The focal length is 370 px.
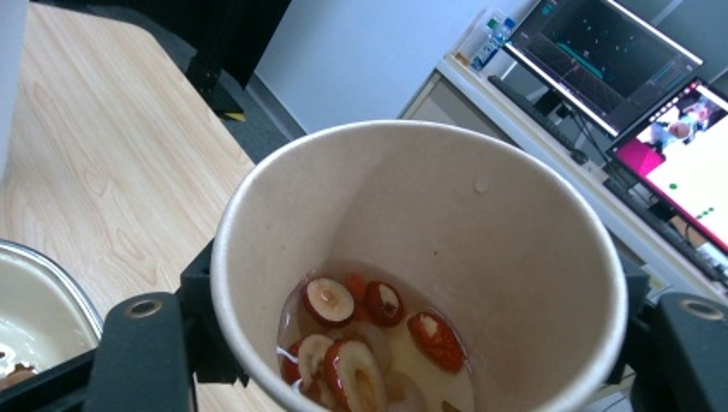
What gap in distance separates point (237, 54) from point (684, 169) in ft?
5.580

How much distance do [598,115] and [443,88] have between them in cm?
63.6

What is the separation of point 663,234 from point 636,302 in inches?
57.57

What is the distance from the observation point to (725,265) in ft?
4.269

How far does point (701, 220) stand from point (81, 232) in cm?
169.3

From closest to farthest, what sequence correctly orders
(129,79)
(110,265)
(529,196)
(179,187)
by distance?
(529,196) < (110,265) < (179,187) < (129,79)

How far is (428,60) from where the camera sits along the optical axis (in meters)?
1.345

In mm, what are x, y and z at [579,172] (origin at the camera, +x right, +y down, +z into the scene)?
(664, -102, 1139)

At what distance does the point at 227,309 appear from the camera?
0.063 metres

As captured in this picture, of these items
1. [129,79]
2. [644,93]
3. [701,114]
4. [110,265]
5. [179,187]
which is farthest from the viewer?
[644,93]

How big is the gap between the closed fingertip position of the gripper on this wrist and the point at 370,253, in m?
0.017

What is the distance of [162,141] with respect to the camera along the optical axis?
0.416 m

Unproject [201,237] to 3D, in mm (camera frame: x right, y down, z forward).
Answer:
(-155, 31, 358)

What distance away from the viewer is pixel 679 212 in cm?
130.1

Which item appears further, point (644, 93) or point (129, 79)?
point (644, 93)

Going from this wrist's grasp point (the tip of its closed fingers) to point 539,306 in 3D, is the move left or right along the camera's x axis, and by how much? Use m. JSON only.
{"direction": "right", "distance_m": 0.032}

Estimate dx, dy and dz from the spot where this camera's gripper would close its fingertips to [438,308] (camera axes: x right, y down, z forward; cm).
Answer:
(1.7, 2.8, 1.5)

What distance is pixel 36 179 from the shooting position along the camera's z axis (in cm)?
30.5

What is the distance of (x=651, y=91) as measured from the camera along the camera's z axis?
1.334 m

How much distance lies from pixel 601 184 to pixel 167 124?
1.258 meters

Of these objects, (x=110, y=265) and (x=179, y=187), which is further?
(x=179, y=187)

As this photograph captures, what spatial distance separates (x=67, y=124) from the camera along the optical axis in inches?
14.13

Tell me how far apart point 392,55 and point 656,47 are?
0.940 metres

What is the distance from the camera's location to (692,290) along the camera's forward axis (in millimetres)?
1016

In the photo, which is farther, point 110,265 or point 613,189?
point 613,189

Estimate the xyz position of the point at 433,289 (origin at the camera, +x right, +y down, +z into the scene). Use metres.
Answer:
(0.024, 0.028, 0.126)

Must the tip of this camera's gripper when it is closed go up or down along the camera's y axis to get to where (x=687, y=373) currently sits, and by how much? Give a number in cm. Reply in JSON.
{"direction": "down", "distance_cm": 1.7}
